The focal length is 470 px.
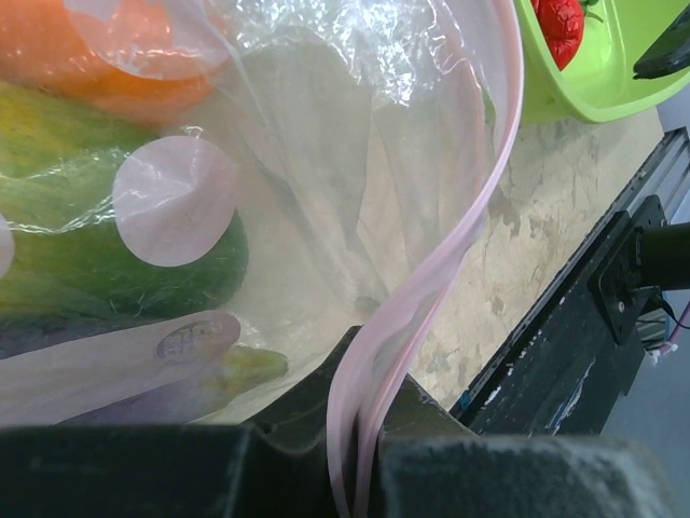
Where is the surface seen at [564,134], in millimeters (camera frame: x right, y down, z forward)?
(194, -110, 393)

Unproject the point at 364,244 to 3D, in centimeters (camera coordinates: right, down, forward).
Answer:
(1.1, -0.8, 24.2)

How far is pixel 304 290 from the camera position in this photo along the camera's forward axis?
223 millimetres

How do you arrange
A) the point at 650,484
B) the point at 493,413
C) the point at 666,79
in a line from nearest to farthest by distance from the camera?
the point at 650,484, the point at 493,413, the point at 666,79

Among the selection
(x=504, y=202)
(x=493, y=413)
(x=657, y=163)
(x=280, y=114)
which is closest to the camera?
(x=280, y=114)

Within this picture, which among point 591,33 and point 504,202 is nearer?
point 504,202

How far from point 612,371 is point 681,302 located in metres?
0.202

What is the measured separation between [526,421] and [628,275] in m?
0.190

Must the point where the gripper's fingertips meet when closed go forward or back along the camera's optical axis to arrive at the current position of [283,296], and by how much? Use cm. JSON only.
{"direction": "forward", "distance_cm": 6.8}

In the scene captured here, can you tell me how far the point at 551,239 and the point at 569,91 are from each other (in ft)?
0.500

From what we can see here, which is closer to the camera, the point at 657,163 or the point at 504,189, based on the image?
the point at 504,189

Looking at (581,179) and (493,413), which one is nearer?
(493,413)

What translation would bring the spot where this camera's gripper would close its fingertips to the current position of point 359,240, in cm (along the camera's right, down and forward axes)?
(0.0, -3.5, 9.3)

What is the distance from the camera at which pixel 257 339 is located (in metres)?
0.205

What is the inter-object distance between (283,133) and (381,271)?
8.4 centimetres

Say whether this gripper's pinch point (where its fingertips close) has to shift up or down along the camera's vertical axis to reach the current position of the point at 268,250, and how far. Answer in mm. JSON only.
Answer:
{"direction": "up", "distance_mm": 29}

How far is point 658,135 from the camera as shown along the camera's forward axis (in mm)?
546

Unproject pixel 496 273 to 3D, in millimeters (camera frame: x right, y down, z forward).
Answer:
(104, 10, 310)

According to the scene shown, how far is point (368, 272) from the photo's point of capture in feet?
0.789

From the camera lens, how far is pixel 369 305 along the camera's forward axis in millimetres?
237

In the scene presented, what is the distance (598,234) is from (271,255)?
0.329 m

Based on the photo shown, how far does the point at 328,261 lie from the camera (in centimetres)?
23.1

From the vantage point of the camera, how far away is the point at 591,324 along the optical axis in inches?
14.58

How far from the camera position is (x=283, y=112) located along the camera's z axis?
8.84 inches

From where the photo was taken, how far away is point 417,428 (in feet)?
0.239

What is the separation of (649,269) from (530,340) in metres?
0.175

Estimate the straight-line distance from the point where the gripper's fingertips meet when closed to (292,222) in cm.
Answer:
9.3
